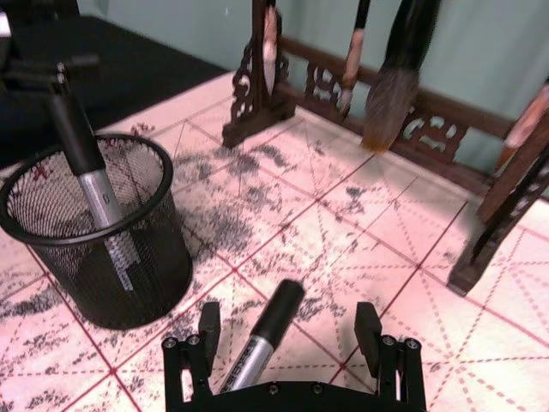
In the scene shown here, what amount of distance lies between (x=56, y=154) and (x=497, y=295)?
31.1 cm

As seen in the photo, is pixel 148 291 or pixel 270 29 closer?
pixel 148 291

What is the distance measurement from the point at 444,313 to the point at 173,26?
547 millimetres

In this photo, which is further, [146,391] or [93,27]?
[93,27]

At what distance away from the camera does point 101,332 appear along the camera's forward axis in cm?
21.8

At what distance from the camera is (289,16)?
0.400m

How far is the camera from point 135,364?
206mm

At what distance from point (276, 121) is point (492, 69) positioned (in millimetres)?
214

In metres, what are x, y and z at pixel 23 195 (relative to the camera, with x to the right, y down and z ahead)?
(-0.139, -0.006, 0.188)

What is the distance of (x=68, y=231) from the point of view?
22.1 cm

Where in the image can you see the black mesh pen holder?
(102,248)

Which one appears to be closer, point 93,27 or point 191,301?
point 191,301

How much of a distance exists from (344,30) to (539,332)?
32.9 centimetres

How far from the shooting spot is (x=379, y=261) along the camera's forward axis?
262 mm

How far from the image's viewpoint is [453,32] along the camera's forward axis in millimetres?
302

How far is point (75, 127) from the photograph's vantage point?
0.614ft

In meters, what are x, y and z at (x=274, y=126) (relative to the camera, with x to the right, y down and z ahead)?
(0.002, -0.092, 0.392)

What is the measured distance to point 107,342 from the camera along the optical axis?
0.214 m
